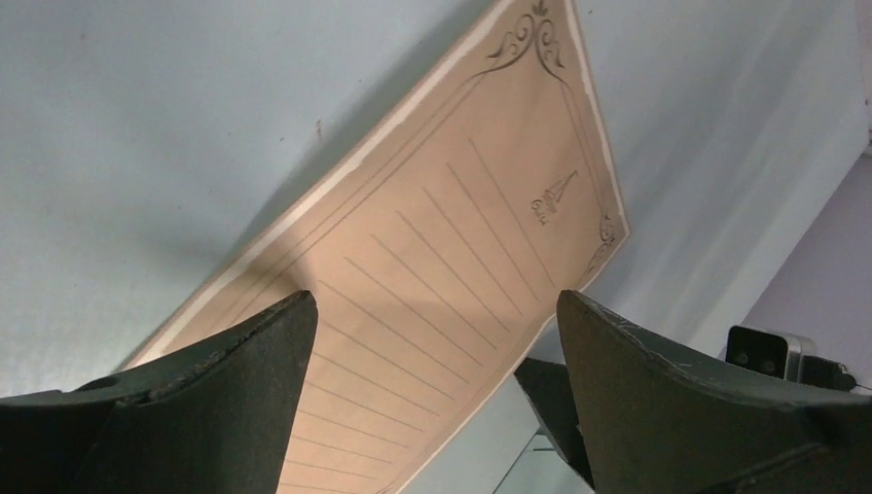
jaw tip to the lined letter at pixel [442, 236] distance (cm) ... 4
